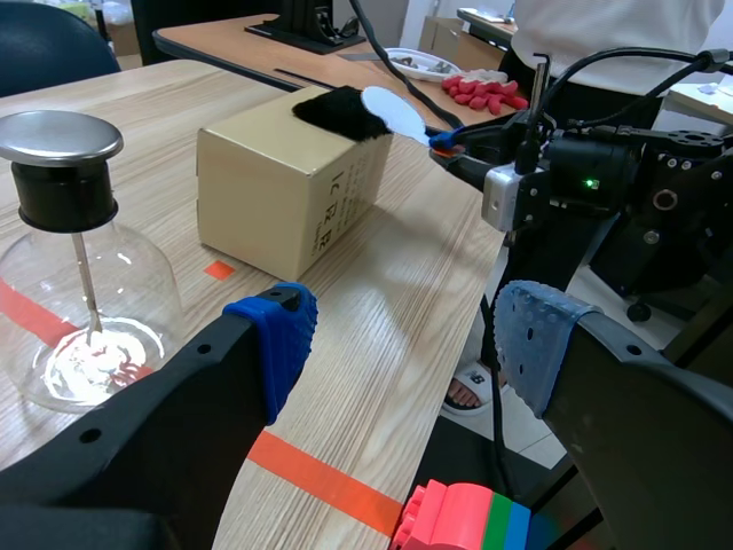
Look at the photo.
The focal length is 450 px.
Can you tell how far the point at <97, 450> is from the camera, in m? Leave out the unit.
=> 0.066
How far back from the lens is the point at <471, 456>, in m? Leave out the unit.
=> 0.523
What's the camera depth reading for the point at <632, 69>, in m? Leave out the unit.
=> 0.712
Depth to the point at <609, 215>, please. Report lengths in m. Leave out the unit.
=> 0.350
